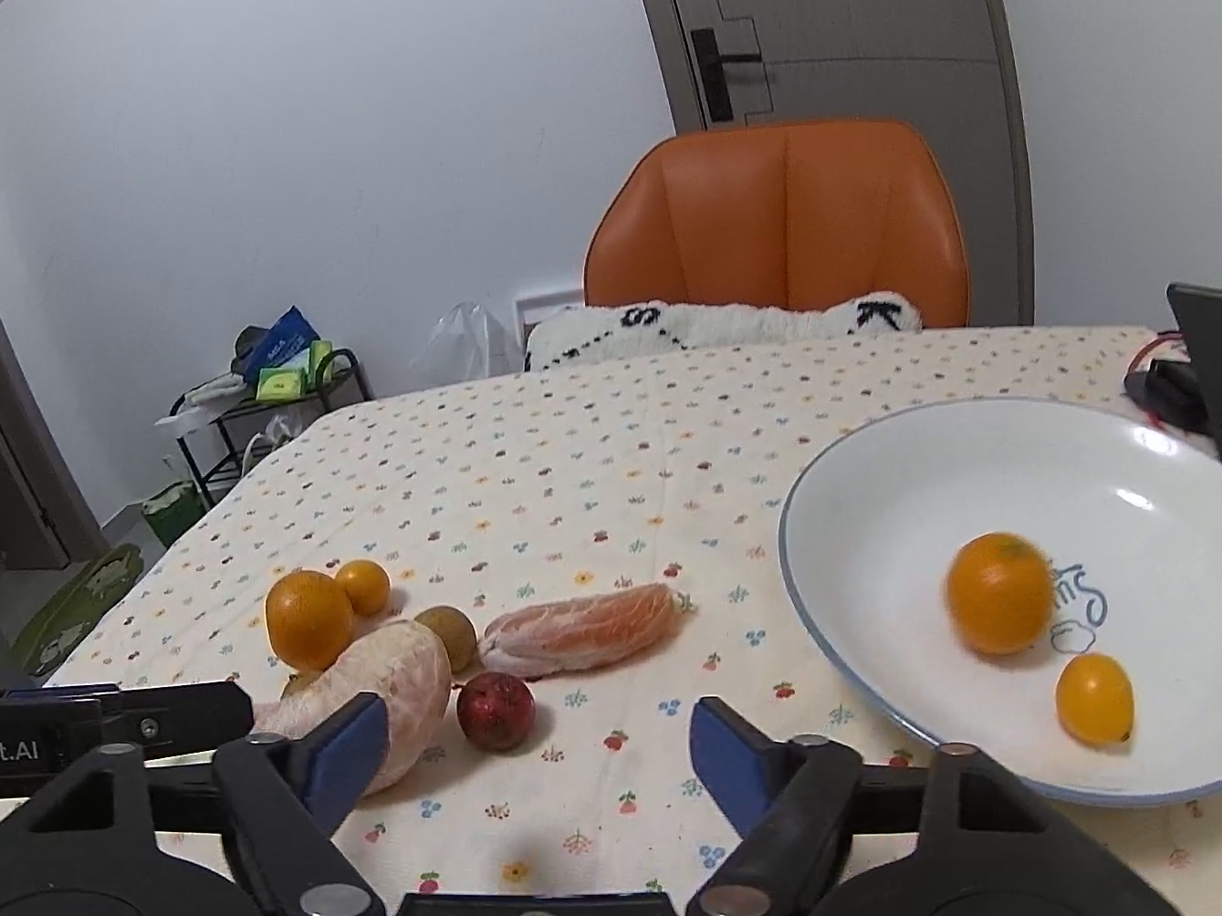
**Question:** How far from the white plate located at (1088, 465) is the red fruit located at (495, 704)?
A) 38 centimetres B) 26 centimetres
**Answer:** B

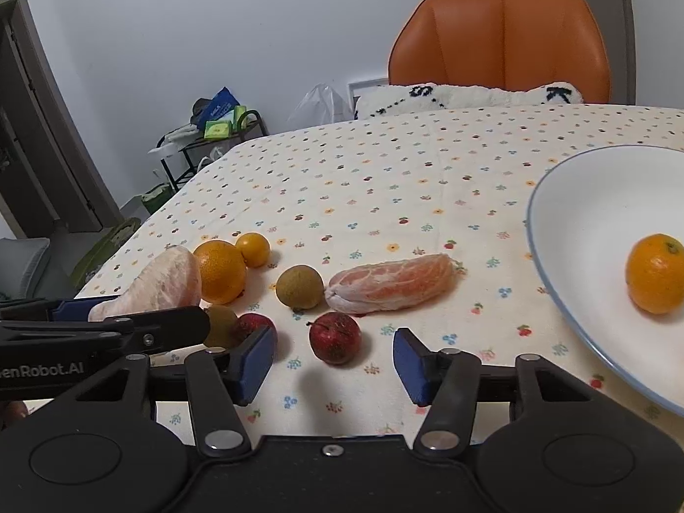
**Question:** How far from the white plate located at (608, 197) is the red fruit located at (334, 335)?
A) 82 centimetres B) 19 centimetres C) 9 centimetres D) 39 centimetres
**Answer:** B

